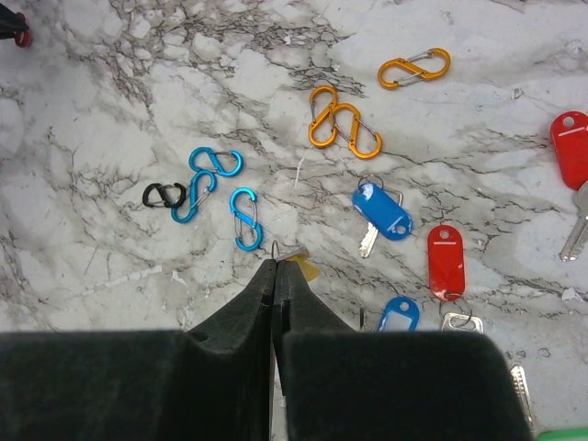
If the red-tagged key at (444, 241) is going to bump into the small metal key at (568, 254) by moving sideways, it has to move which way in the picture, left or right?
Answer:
Right
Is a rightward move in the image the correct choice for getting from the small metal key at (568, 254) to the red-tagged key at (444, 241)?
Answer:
No
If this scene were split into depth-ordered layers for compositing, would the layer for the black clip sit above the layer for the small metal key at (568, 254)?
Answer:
No
